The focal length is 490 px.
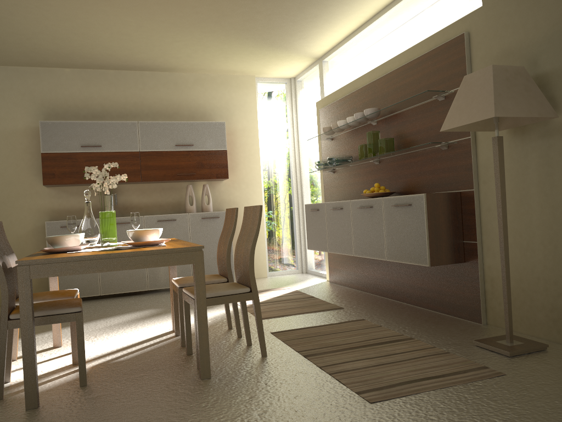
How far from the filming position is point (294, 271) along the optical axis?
7448 mm

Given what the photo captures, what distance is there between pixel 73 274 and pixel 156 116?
4419mm

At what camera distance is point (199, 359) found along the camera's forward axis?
2.89 metres

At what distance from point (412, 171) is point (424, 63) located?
96cm

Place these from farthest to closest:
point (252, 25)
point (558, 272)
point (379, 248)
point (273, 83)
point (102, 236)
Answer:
point (273, 83), point (252, 25), point (379, 248), point (102, 236), point (558, 272)

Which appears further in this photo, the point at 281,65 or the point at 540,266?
the point at 281,65

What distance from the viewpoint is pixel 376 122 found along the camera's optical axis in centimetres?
502

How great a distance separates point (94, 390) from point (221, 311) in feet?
6.96

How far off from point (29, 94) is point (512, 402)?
6274mm

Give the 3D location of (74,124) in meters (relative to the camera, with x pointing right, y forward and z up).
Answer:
(-2.57, 6.05, 1.07)

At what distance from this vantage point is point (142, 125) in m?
6.32

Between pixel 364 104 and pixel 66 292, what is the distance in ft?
11.4

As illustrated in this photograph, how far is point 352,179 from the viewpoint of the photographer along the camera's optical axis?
5.60 m

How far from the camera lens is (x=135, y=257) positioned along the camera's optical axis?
9.09 ft

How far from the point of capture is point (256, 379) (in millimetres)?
2824

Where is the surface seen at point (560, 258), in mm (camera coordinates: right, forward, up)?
(1783, 3110, -303)

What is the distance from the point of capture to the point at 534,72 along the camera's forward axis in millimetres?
3214

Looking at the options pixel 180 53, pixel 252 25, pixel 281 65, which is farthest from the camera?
pixel 281 65

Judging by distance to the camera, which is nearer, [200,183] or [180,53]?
[180,53]

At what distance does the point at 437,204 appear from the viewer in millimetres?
3819

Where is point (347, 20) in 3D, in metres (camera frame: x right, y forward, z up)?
(0.72, 5.29, 2.07)

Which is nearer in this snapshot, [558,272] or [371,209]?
[558,272]

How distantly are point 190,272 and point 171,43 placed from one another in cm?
289
